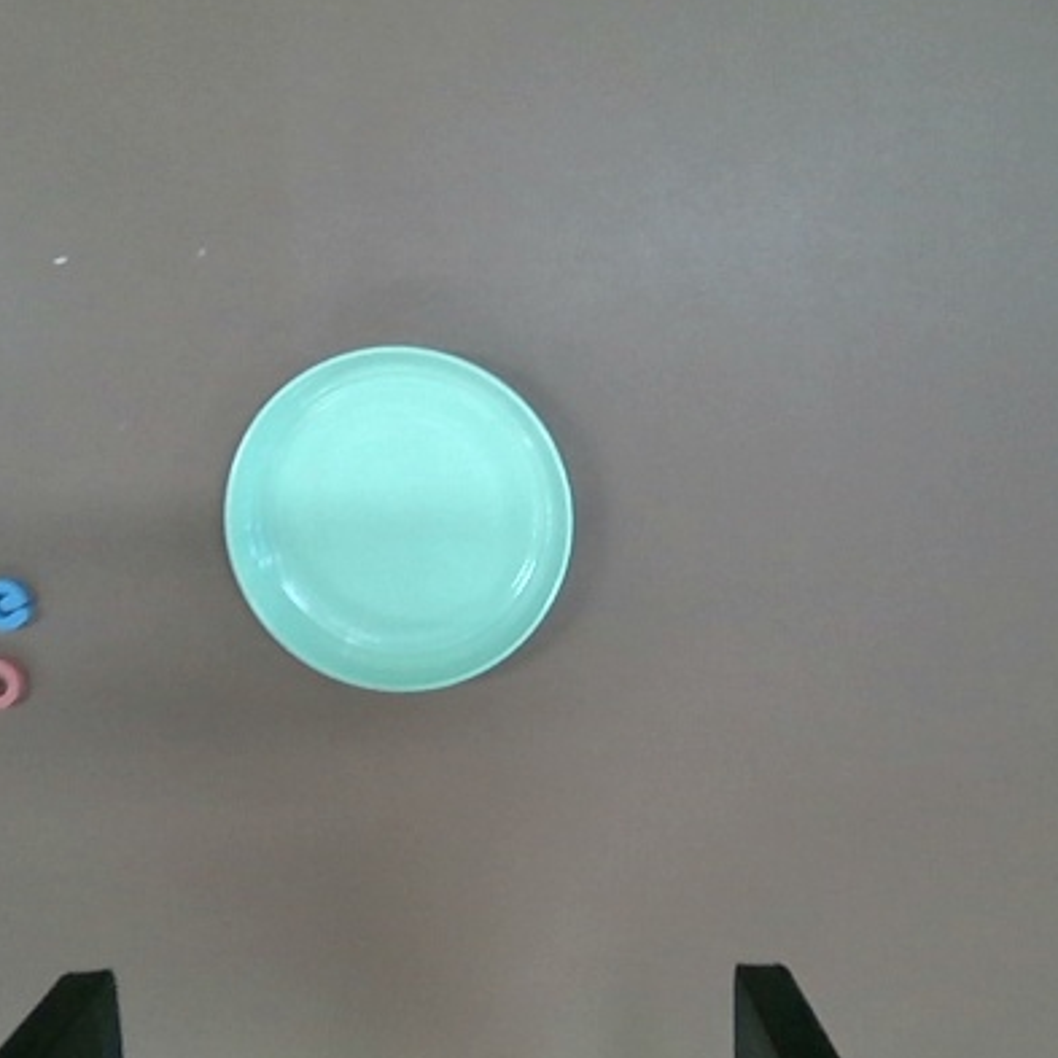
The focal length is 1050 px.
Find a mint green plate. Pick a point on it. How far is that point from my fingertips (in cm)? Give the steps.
Where the fingertips would meet: at (427, 986), depth ≈ 16.4 cm
Mint green plate: at (397, 488), depth ≈ 60.9 cm
Forward = object depth - fingertip depth = 60.9 - 16.4 = 44.5 cm
Right of the fingertips ≈ -4.7 cm
Down from the fingertips ≈ -12.9 cm
Straight-line distance = √(forward² + right² + down²) = √(44.5² + (-4.7)² + (-12.9)²) = 46.6 cm
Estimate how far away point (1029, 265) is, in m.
0.572
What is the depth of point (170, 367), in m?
0.601
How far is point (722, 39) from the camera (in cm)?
55.0
